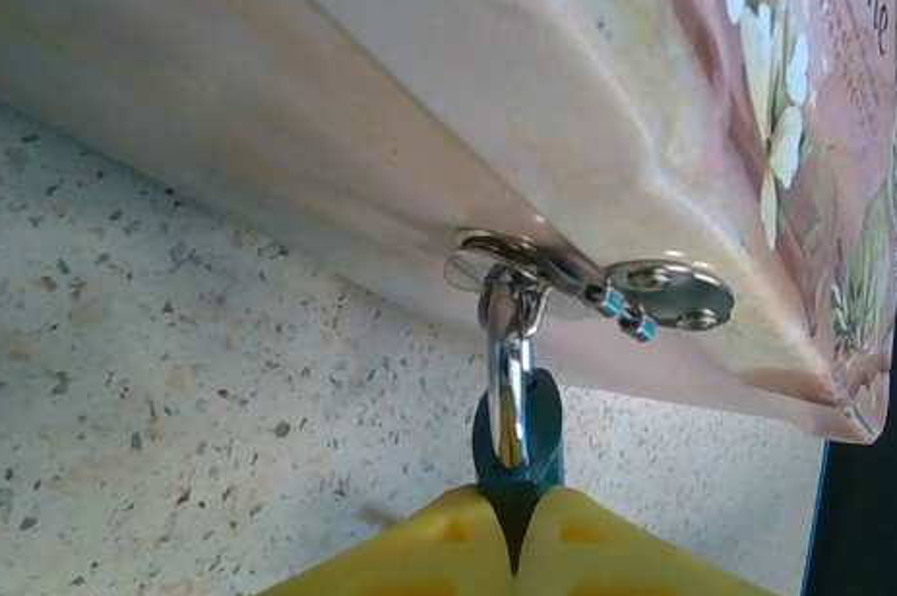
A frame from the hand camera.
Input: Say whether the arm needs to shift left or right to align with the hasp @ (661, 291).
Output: Right
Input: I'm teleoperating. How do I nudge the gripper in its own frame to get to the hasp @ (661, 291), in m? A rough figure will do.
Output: 0.02m right, 0.03m up, 0.01m forward
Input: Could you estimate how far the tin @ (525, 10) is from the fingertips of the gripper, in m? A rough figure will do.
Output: 0.06m
